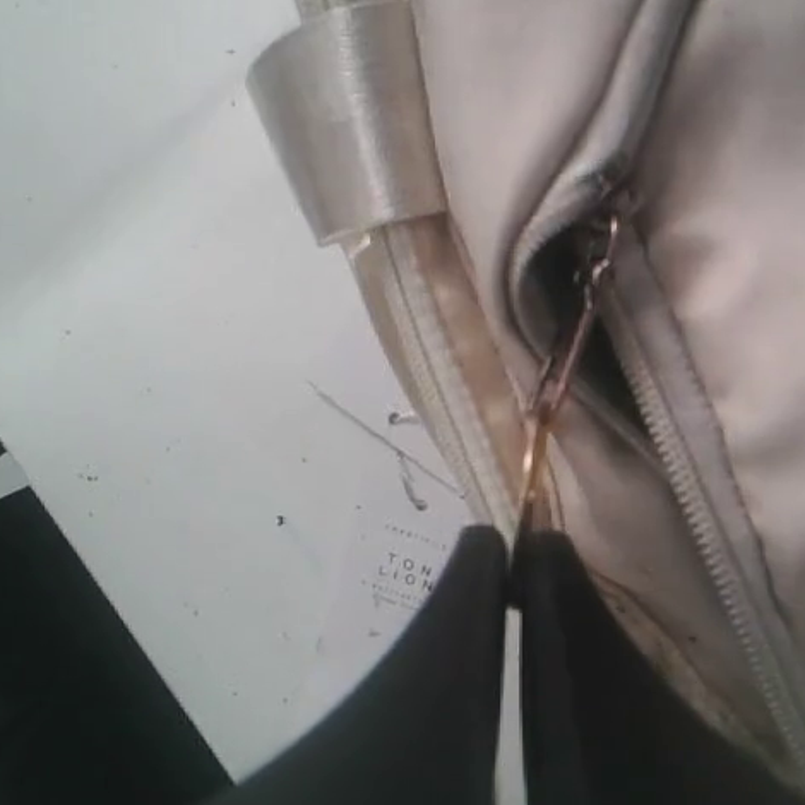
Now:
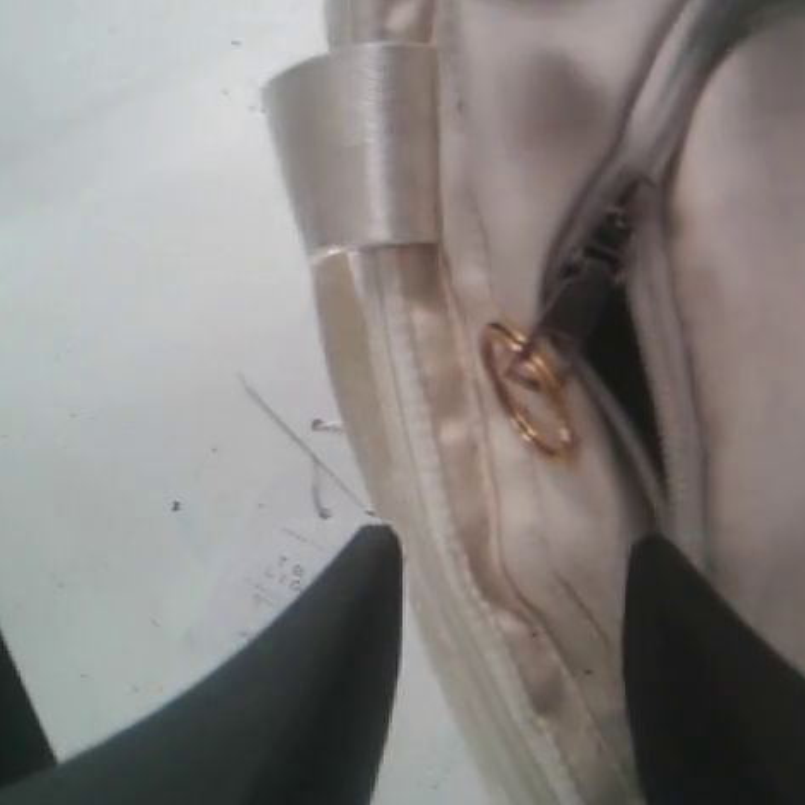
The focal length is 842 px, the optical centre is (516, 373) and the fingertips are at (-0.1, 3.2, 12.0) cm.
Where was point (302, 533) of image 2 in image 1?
[405, 527]
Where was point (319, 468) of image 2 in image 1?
[405, 460]
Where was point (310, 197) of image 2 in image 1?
[310, 183]
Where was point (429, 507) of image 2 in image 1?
[487, 493]
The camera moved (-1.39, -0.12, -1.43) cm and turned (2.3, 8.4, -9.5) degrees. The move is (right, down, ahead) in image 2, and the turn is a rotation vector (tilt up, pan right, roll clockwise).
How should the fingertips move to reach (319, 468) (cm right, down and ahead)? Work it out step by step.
In image 1: (405, 460)
Lens distortion: small
With the camera's turn undone = (405, 460) rotated by (-2.3, -8.4, 9.5) degrees = (259, 467)
Parallax in x = 259 − 319 = -60 px
Pixels from centre = 259 − 516 = -257 px
Depth = (focal length × move right − pixels from centre × move ahead) ÷ parallax = (842 × (-1.39) − (-257) × (-1.43)) ÷ (-60) = (-1170.38 − 367.51) ÷ (-60) = -1537.89 ÷ (-60) = 25.6 cm
Right of the camera = (x − centre x) × depth ÷ focal length = (319 − 516) × 25.6 ÷ 842 = -6.0 cm
Down from the camera = (y − centre y) × depth ÷ focal length = (468 − 373) × 25.6 ÷ 842 = 2.9 cm
From the fingertips = (right, down, depth) − fingertips = (-6.0, 2.9, 25.6) − (-0.1, 3.2, 12.0) = (-5.9, -0.3, 13.6) cm
Is that point where the fingertips would close? no
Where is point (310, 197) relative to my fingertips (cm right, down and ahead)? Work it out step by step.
In image 1: (310, 183)
Lens distortion: small
With the camera's turn undone = (310, 183) rotated by (-2.3, -8.4, 9.5) degrees = (210, 168)
Parallax in x = 210 − 310 = -100 px
Pixels from centre = 210 − 516 = -306 px
Depth = (focal length × move right − pixels from centre × move ahead) ÷ parallax = (842 × (-1.39) − (-306) × (-1.43)) ÷ (-100) = (-1170.38 − 437.58) ÷ (-100) = -1607.96 ÷ (-100) = 16.1 cm
Right of the camera = (x − centre x) × depth ÷ focal length = (310 − 516) × 16.1 ÷ 842 = -3.9 cm
Down from the camera = (y − centre y) × depth ÷ focal length = (197 − 373) × 16.1 ÷ 842 = -3.4 cm
From the fingertips = (right, down, depth) − fingertips = (-3.9, -3.4, 16.1) − (-0.1, 3.2, 12.0) = (-3.8, -6.6, 4.1) cm
Is that point where the fingertips would close? no
